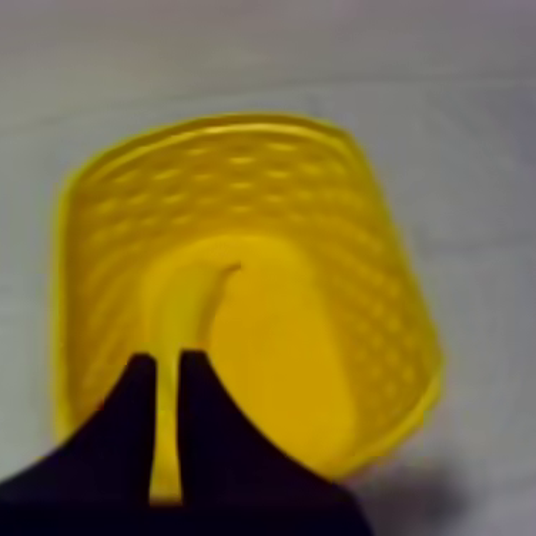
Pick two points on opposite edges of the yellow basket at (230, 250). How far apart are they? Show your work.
Physical size ≈ 17.5 cm
Edge pixels: (55, 326), (413, 279)
Size in pixels = √((413 − 55)² + (326 − 279)²) = 361 px
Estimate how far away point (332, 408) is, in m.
0.324
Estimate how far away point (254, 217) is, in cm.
38.0
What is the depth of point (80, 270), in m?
0.302
